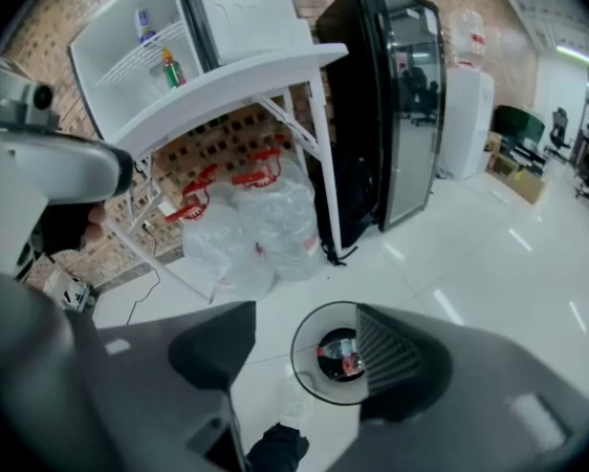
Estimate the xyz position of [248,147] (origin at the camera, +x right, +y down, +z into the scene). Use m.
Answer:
(-0.251, -0.474, 0.768)

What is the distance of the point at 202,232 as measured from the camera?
455 millimetres

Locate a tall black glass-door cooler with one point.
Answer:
(387,104)

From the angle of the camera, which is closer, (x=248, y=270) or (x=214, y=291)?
(x=248, y=270)

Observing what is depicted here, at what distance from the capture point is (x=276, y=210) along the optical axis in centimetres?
45.0

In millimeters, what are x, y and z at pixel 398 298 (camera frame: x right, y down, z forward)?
(426, 263, 553)

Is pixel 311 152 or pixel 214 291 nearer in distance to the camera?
pixel 311 152

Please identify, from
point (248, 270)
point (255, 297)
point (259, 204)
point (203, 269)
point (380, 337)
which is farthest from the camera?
point (255, 297)

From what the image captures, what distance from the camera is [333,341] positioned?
47.8cm

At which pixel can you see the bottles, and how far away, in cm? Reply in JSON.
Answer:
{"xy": [345, 348], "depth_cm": 44.6}

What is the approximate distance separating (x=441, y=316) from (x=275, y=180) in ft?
2.648

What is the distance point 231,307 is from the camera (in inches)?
3.06

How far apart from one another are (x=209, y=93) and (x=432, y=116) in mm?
782

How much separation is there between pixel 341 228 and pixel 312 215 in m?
0.251

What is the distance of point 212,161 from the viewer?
764mm

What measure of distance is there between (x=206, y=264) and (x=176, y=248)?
2.771 feet

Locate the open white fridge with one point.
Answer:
[125,29]

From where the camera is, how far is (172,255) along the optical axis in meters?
1.092

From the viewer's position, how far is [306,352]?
1.711 ft

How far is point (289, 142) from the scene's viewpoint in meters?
0.794
